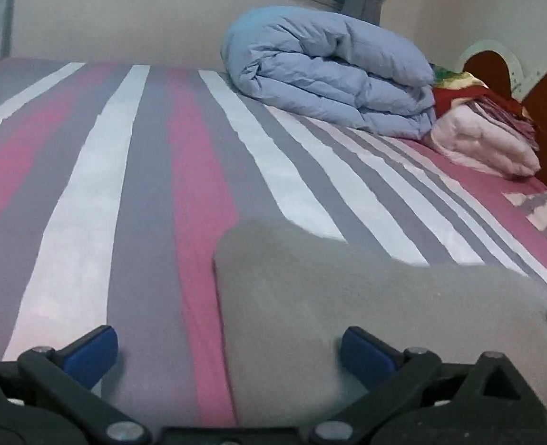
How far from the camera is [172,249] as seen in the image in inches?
9.02

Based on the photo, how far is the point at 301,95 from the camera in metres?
0.75

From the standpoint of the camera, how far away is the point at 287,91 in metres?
0.74

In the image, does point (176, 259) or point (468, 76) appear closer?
point (176, 259)

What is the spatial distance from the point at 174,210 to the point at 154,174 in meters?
0.07

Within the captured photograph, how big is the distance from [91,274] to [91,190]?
0.356 feet

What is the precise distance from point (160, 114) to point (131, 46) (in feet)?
3.59

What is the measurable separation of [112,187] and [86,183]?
2.4cm

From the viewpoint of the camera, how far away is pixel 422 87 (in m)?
0.85

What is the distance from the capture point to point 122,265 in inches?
7.94

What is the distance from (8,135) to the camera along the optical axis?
0.33 m

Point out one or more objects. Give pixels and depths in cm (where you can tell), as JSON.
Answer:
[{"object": "grey pants", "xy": [335, 290]}, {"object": "folded blue duvet", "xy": [330, 66], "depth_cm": 76.3}]

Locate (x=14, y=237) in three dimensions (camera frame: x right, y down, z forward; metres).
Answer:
(-0.172, 0.007, 0.191)

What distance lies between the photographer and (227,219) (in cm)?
28.1

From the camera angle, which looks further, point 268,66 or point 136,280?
point 268,66

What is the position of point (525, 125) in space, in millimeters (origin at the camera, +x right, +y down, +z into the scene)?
(874, -344, 960)

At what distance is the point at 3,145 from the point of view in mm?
301
